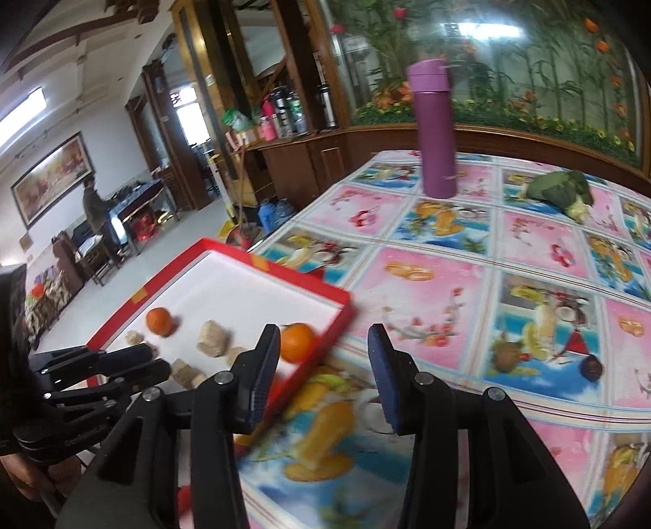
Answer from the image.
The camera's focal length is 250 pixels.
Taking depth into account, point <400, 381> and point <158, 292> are thirty-five centimetres apart.
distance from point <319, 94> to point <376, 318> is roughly one hundred sixty centimetres
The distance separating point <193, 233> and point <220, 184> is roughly eighty-seven centimetres.
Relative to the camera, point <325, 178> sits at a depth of one hundred fifty centimetres.
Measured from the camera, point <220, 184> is two hundred seventeen centimetres away.
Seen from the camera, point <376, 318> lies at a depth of twenty-two centimetres.
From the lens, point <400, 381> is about eight centimetres away.
